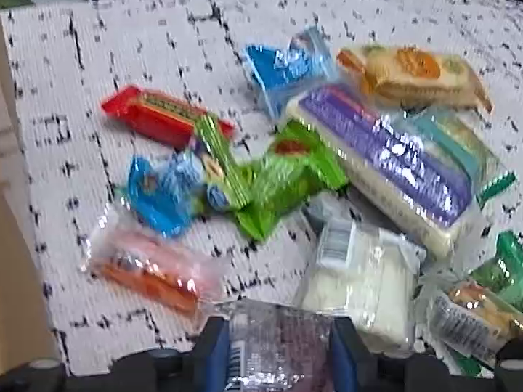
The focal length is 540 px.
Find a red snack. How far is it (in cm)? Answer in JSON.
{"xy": [155, 115], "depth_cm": 27.9}
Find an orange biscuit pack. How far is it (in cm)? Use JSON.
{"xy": [397, 75], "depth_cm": 32.7}
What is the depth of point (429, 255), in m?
0.256
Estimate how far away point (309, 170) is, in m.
0.255
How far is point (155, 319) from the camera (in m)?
0.223
